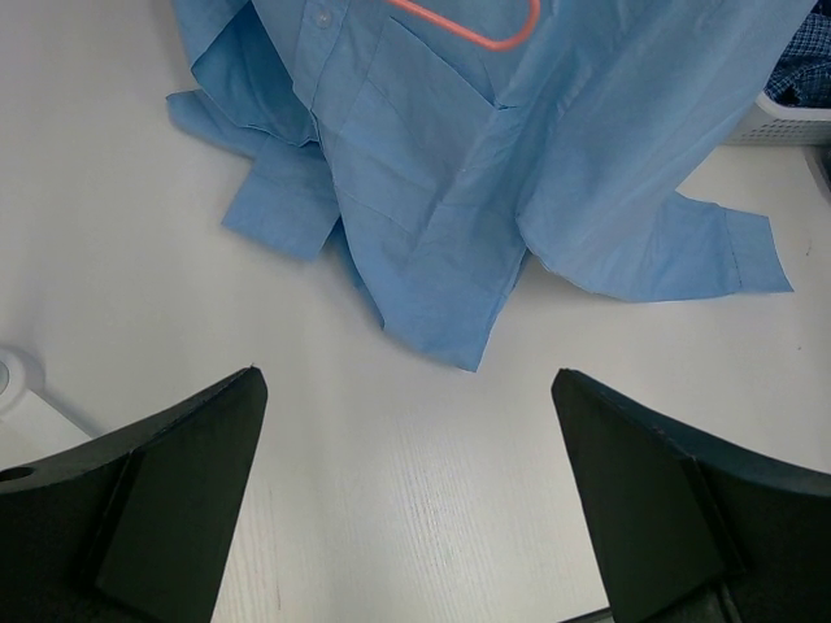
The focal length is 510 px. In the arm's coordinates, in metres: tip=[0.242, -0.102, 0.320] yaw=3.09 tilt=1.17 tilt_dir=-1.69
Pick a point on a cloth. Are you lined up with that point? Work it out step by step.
Cloth: pixel (455, 156)
Going straight down, the gripper lands at: (350, 442)
Offset right in the image ≈ 0.052 m
Offset up in the image ≈ 0.180 m
Image right, in the arm's axes = (cos(yaw), sin(yaw)) = (cos(3.09), sin(3.09)) = (-0.999, 0.052)
Image up, in the arm's axes = (-sin(yaw), cos(yaw)) = (-0.052, -0.999)
Move = offset right * image right + offset up * image up = 0.052 * (-0.999, 0.052) + 0.180 * (-0.052, -0.999) = (-0.061, -0.177) m
Target = tip + move = (0.242, -0.102) + (-0.061, -0.177) = (0.181, -0.279) m
Length of the move = sqrt((-0.061)^2 + (-0.177)^2) = 0.187 m
Lined up (within 0.02 m)? 0.187 >= 0.02, so no
